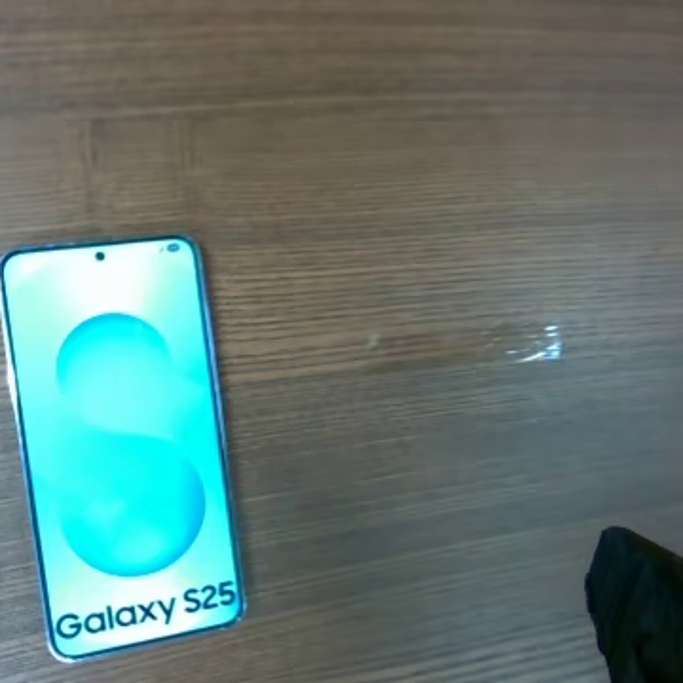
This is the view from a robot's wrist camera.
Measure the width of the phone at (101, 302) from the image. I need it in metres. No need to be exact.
0.07 m
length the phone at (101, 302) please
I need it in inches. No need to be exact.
6 in
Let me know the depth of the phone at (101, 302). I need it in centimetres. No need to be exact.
22 cm
